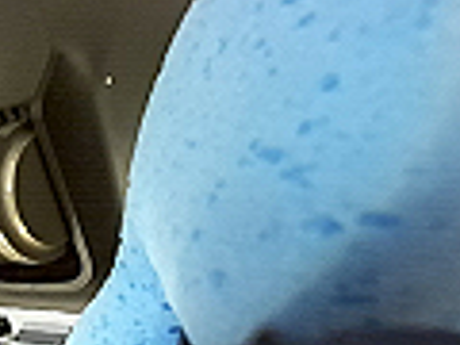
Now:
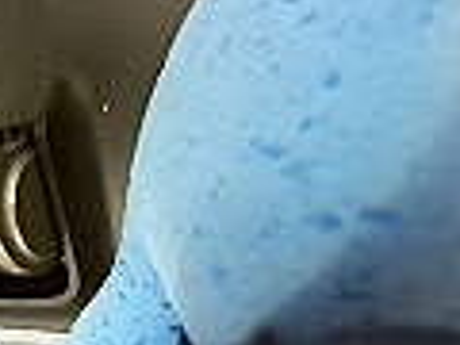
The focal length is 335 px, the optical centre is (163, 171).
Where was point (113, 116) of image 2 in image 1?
[117, 90]
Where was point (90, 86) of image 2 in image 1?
[88, 57]
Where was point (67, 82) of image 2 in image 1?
[63, 54]
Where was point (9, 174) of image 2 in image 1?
[6, 161]
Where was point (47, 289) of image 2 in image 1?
[62, 273]
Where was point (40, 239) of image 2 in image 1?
[45, 227]
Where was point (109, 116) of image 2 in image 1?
[113, 90]
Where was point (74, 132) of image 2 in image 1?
[75, 110]
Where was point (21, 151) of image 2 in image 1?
[17, 135]
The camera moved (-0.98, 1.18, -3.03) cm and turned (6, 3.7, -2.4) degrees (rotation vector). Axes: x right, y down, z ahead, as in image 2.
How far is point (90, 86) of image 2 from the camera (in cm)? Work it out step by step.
Match in image 1: (88, 57)
Lens distortion: small
Without the rotation = (88, 57) rotated by (-6, -3.7, 2.4) degrees = (72, 90)
Shift in x = 72 - 90 = -18 px
Pixels from centre = 72 - 163 = -91 px
Depth = (focal length · move right - pixels from centre · move ahead) / shift = (335 · (-0.98) - (-91) · (-3.03)) / (-18) = (-328.3 - 275.73) / (-18) = -604.03 / (-18) = 33.6 cm
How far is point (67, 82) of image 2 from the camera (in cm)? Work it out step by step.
Match in image 1: (63, 54)
Lens distortion: small
Without the rotation = (63, 54) rotated by (-6, -3.7, 2.4) degrees = (47, 86)
Shift in x = 47 - 67 = -20 px
Pixels from centre = 47 - 163 = -116 px
Depth = (focal length · move right - pixels from centre · move ahead) / shift = (335 · (-0.98) - (-116) · (-3.03)) / (-20) = (-328.3 - 351.48) / (-20) = -679.78 / (-20) = 34.0 cm
